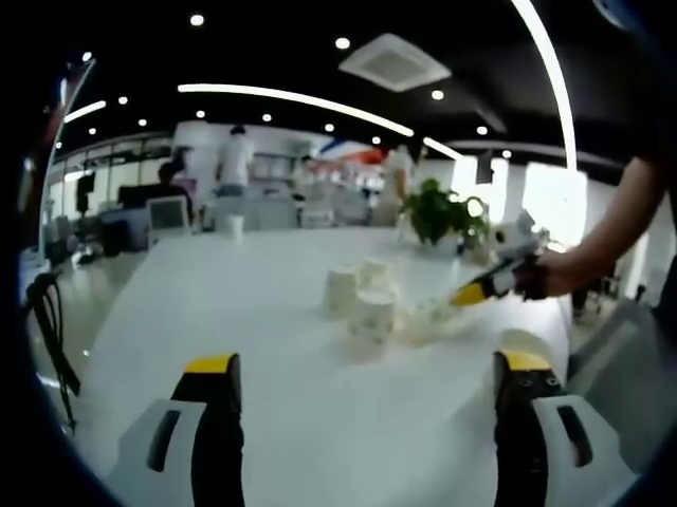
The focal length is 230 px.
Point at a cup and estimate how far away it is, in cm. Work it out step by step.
Position in the image: (372, 322)
Opposite edges: (368, 340), (381, 291)
Size in pixels = √((381 - 368)² + (340 - 291)²) = 51 px
Actual size ≈ 6.5 cm
Distance = focal length · actual size / size in pixels = 230 · 6.5 / 51 = 29.3 cm
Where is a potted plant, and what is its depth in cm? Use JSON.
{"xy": [440, 216], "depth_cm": 79.7}
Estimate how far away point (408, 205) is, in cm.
92.2
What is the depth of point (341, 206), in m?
2.591
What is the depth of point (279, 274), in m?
0.524
